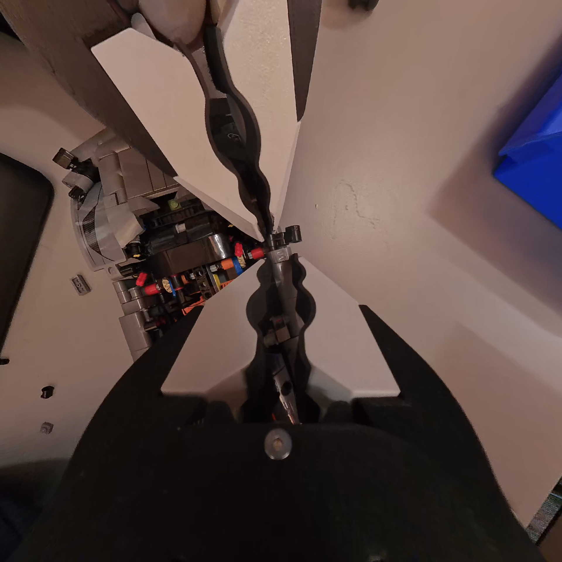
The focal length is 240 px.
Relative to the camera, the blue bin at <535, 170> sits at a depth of 6.0 in.
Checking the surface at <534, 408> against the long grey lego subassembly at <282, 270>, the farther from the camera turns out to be the surface at <534, 408>.
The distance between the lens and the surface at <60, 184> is 7.5 in.
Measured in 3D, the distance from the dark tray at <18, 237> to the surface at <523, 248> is 15.8 in.
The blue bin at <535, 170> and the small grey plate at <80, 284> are 13.6 in apart.
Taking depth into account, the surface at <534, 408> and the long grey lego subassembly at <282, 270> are 10.1 in apart.
